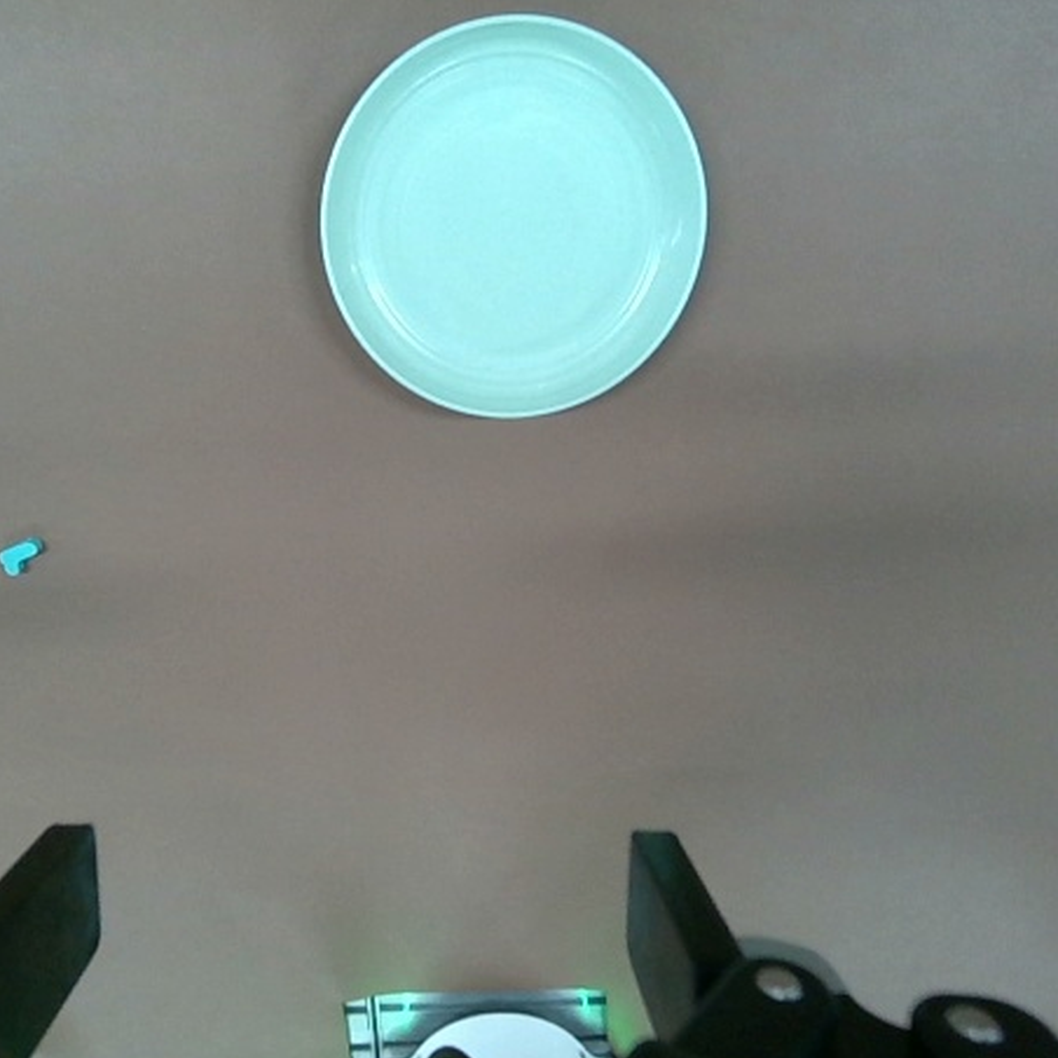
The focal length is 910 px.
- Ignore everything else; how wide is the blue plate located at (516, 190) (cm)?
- 20 cm.
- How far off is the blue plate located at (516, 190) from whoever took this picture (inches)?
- 19 in.
